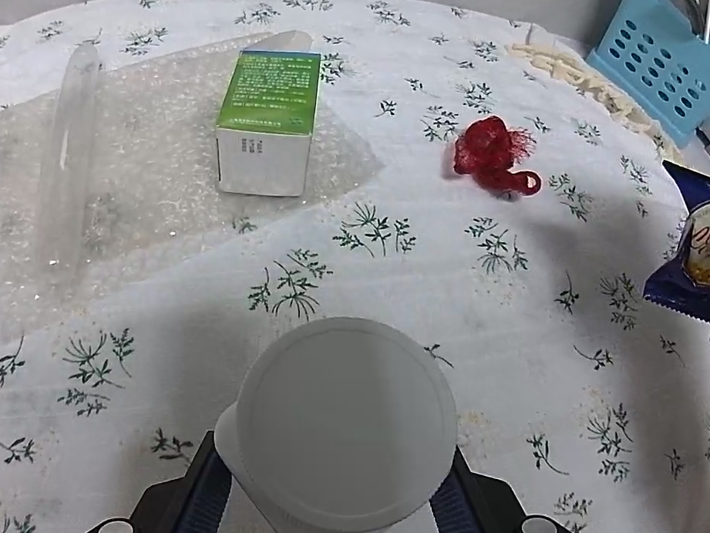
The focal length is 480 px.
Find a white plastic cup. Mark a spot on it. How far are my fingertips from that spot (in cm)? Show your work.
Where the fingertips would meet: pixel (324, 453), depth ≈ 13.1 cm
White plastic cup: pixel (339, 433), depth ≈ 8.1 cm
Forward = object depth - fingertip depth = 8.1 - 13.1 = -5.0 cm
Right of the fingertips ≈ 0.3 cm
Down from the fingertips ≈ -1.7 cm
Distance = √(forward² + right² + down²) = √((-5.0)² + 0.3² + (-1.7)²) = 5.3 cm
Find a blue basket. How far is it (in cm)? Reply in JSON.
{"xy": [652, 54], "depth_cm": 35.8}
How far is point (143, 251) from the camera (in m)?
0.235
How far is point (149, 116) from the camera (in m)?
0.279
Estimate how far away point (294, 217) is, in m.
0.258
